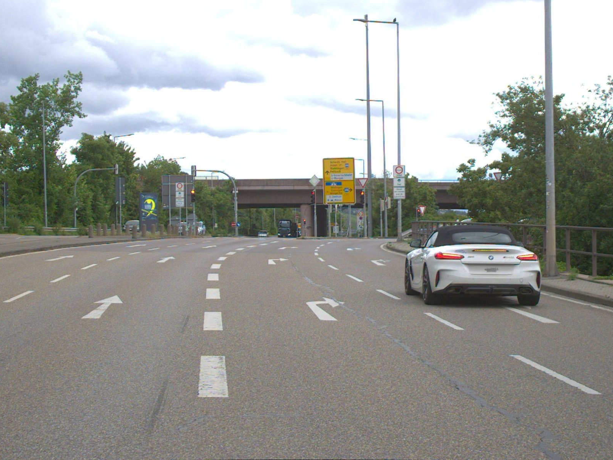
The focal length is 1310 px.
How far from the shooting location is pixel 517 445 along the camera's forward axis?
872 cm

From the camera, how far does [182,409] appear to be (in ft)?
32.9

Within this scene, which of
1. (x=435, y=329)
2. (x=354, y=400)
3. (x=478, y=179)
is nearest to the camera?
(x=354, y=400)

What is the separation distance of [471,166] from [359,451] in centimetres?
3645

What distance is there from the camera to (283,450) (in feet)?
27.6

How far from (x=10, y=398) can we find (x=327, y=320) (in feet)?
27.3

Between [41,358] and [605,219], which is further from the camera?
[605,219]

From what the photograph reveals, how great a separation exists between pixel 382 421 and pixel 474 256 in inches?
434

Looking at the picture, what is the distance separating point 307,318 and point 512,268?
3618mm

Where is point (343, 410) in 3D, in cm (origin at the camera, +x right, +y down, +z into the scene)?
(28, 138, 1014)

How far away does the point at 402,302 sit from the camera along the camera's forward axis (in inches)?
860

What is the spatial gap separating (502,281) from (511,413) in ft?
33.4

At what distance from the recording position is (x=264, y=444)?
8.62 meters

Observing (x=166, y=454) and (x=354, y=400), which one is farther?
(x=354, y=400)

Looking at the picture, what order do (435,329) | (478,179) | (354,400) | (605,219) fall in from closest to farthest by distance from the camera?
(354,400), (435,329), (605,219), (478,179)

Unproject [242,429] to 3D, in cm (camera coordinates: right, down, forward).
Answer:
(-45, 139, 921)

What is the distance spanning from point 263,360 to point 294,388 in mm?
2045

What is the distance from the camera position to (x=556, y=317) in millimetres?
19474

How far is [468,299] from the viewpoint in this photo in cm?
2119

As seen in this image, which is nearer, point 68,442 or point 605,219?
point 68,442

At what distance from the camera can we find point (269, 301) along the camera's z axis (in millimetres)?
22075

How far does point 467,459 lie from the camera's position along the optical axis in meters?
8.19

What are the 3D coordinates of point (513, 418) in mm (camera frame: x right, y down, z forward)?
(1557, 1403, 9871)
